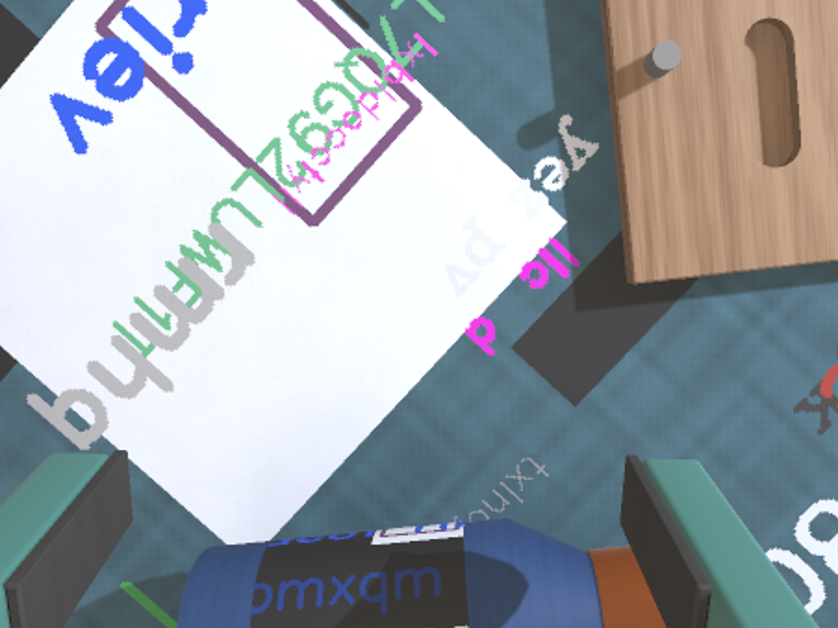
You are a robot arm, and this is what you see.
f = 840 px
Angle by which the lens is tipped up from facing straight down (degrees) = 7
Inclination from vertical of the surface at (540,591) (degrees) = 39
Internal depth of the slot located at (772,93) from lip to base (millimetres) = 5
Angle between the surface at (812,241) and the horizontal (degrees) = 0
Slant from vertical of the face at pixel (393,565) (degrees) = 27
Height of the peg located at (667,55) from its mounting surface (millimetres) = 10
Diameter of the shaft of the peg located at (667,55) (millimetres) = 6
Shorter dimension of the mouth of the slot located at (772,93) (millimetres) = 11
